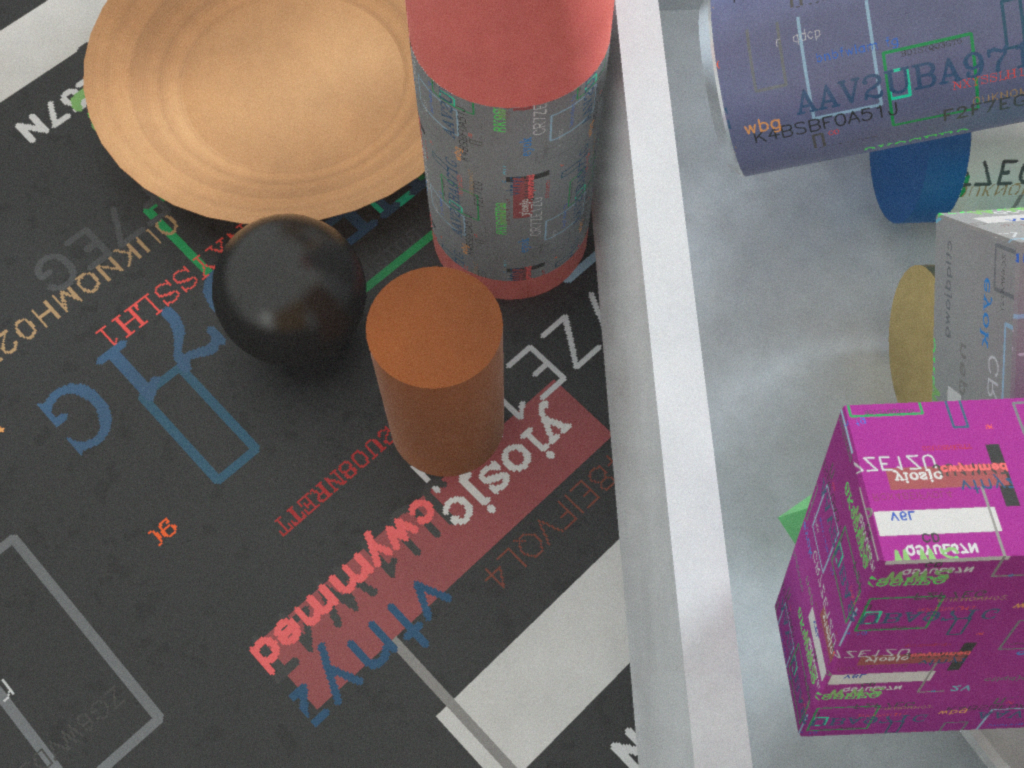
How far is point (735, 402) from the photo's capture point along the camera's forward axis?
437 millimetres

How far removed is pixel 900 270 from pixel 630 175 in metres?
0.167

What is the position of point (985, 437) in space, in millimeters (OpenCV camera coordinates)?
(100, 11, 243)

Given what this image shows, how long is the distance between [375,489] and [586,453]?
0.080 meters

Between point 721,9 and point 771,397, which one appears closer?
point 721,9

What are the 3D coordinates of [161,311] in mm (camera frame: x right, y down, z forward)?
(-140, -29, 456)

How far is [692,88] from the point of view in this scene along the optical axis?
1.635ft

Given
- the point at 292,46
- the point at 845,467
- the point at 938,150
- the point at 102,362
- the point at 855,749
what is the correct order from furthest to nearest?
the point at 292,46, the point at 102,362, the point at 938,150, the point at 855,749, the point at 845,467

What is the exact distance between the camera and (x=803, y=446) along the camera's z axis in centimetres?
43.0

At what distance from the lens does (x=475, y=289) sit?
14.51 inches

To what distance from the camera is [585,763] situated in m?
0.386

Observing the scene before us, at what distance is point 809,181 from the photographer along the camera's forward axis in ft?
1.570

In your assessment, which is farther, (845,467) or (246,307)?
(246,307)

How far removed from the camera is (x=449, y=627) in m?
0.405

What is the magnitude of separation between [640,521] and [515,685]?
0.275 feet

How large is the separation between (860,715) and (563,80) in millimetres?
197

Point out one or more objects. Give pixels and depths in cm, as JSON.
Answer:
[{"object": "ball", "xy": [289, 289], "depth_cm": 40.0}, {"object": "plate", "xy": [257, 102], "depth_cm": 49.4}]

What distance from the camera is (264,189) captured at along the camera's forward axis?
1.534 feet
